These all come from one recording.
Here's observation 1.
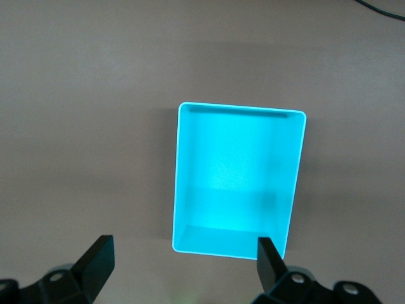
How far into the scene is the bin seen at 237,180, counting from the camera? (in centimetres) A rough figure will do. around 56 cm
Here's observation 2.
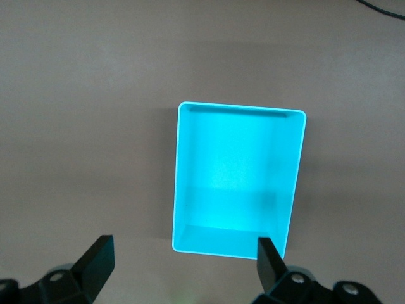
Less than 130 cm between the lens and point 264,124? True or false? true
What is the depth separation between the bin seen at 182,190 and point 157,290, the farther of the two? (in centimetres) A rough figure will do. around 9 cm
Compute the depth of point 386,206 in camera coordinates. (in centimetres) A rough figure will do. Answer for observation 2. around 54 cm
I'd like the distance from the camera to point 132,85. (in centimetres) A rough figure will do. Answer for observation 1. around 53 cm
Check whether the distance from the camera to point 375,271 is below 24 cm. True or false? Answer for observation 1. false
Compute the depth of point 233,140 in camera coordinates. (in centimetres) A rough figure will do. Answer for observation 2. around 54 cm
